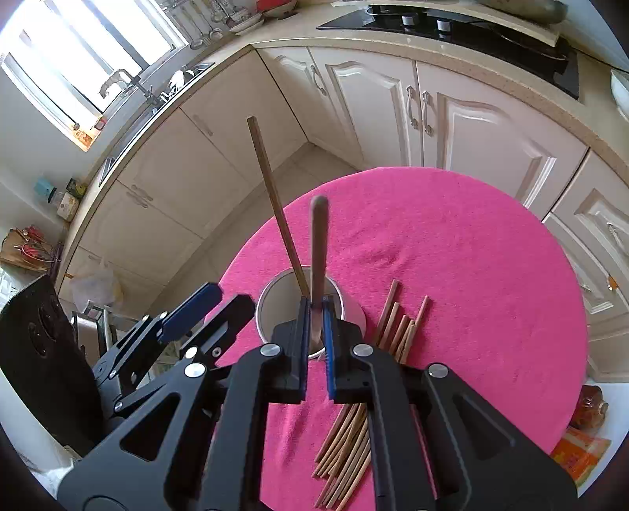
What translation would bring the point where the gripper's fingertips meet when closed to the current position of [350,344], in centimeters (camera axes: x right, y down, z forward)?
(1.2, 0.2, -4.3)

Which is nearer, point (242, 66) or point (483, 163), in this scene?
point (483, 163)

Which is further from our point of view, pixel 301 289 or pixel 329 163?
pixel 329 163

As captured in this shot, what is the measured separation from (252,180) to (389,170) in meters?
1.065

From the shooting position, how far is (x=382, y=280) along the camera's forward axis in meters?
0.278

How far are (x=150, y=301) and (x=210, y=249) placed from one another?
57.5cm

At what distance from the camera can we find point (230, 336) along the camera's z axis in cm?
12.0

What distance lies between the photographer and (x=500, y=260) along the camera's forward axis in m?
0.230

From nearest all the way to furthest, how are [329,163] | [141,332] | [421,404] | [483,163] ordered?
1. [421,404]
2. [141,332]
3. [483,163]
4. [329,163]

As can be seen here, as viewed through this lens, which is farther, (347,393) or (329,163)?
(329,163)

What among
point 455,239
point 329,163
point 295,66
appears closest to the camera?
point 455,239

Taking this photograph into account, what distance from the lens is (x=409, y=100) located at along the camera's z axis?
0.500m

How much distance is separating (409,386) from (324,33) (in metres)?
0.792

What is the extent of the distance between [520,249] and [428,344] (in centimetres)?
16.6

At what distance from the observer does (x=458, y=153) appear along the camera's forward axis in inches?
20.30

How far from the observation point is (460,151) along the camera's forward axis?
0.503 m

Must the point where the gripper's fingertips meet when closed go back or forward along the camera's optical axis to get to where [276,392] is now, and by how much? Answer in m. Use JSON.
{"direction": "back", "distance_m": 0.063}

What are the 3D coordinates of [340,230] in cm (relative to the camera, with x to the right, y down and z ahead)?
(3.2, -1.6, 32.5)

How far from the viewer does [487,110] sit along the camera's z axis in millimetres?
336

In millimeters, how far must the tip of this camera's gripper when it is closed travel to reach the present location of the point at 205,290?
83

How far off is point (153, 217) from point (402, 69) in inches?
46.33

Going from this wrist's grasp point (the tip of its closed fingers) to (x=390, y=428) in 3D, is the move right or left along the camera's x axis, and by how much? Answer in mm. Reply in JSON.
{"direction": "right", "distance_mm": 17}

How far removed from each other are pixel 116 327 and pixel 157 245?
49.7 cm

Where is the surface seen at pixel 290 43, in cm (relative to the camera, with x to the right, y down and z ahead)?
(-8.6, -66.6, 60.6)

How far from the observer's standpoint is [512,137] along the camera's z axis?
12.95 inches

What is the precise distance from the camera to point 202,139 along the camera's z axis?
3.078ft

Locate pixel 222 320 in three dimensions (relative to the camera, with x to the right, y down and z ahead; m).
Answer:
(-0.051, 0.042, 0.121)
